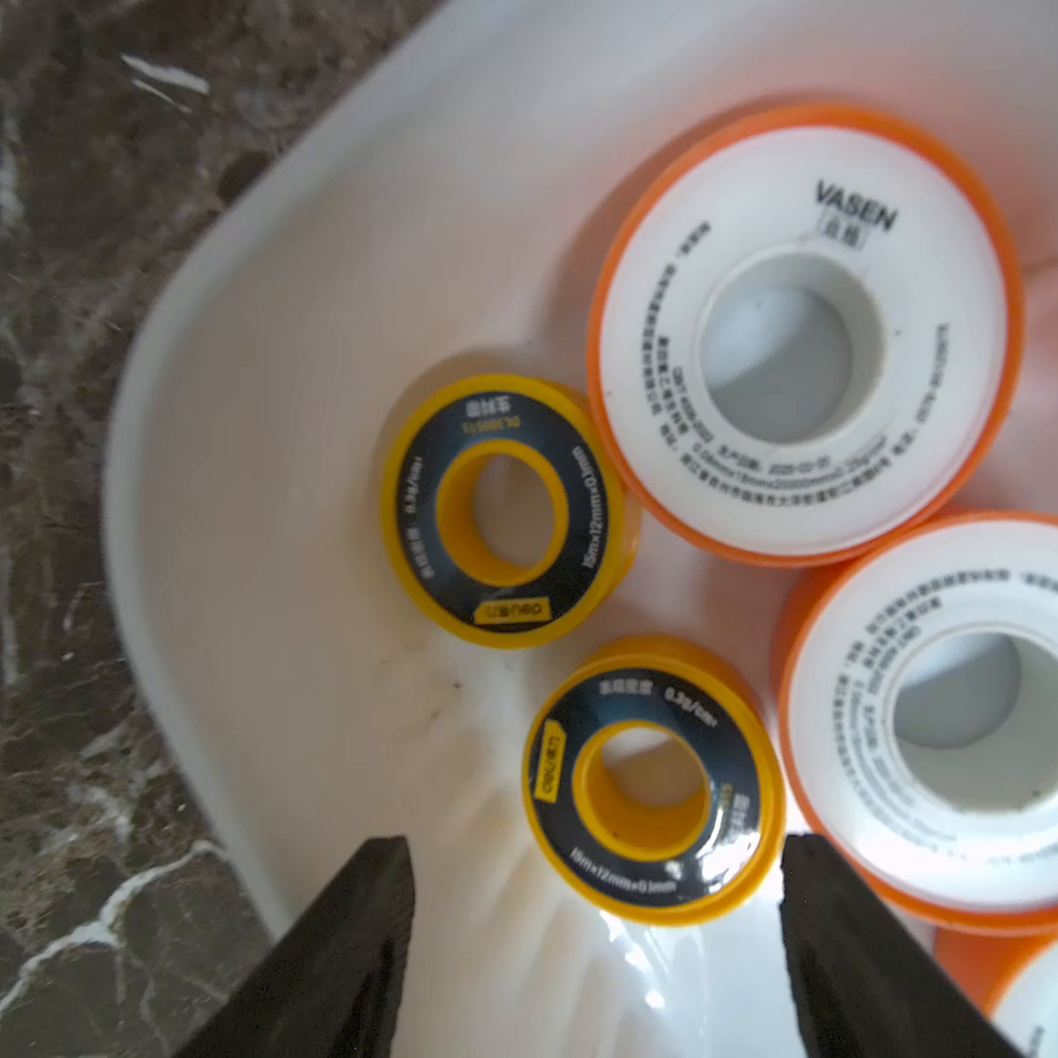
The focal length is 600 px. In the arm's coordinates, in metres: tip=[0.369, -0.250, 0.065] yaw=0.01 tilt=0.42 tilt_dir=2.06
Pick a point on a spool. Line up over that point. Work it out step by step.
Spool: at (653, 778)
Where the gripper would land: (634, 731)
Gap right in the picture ≈ 0.004 m
Gap up in the picture ≈ -0.010 m
Picture right, in the arm's axes = (cos(yaw), sin(yaw)) = (cos(0.01), sin(0.01)) = (1.000, 0.010)
Picture up, in the arm's axes = (-sin(yaw), cos(yaw)) = (-0.010, 1.000)
Move = gap right × picture right + gap up × picture up = 0.004 × (1.000, 0.010) + (-0.010) × (-0.010, 1.000) = (0.004, -0.010) m
New position = tip + move = (0.369, -0.250) + (0.004, -0.010) = (0.373, -0.260) m
Length of the move = √(0.004² + (-0.010)²) = 0.011 m
Lined up before the move (within 0.02 m)? 0.011 < 0.02, so yes
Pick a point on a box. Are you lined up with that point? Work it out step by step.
Box: at (190, 513)
Where the gripper would land: (634, 731)
Gap right in the picture ≈ -0.064 m
Gap up in the picture ≈ 0.053 m
Picture right, in the arm's axes = (cos(yaw), sin(yaw)) = (cos(0.01), sin(0.01)) = (1.000, 0.010)
Picture up, in the arm's axes = (-sin(yaw), cos(yaw)) = (-0.010, 1.000)
Move = gap right × picture right + gap up × picture up = -0.064 × (1.000, 0.010) + 0.053 × (-0.010, 1.000) = (-0.065, 0.052) m
New position = tip + move = (0.369, -0.250) + (-0.065, 0.052) = (0.304, -0.198) m
Length of the move = √((-0.065)² + 0.052²) = 0.083 m
Lined up (within 0.02 m)? 0.083 ≥ 0.02, so no
